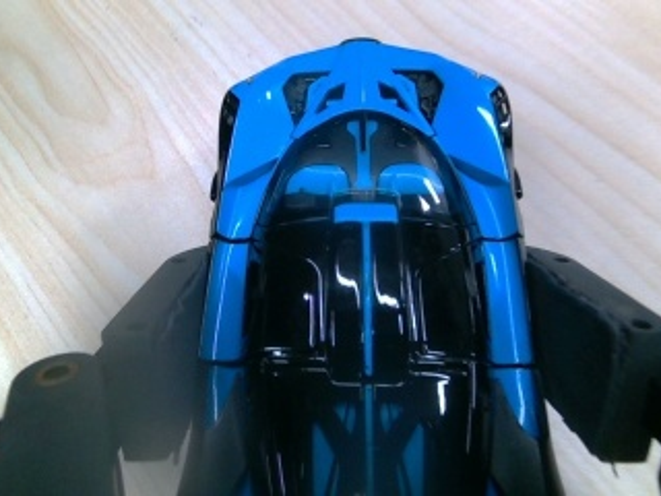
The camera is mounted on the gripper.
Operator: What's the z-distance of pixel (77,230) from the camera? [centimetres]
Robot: 14.0
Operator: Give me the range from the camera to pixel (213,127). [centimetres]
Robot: 15.0
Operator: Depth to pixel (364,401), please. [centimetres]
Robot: 6.9
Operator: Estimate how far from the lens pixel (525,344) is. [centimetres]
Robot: 7.2
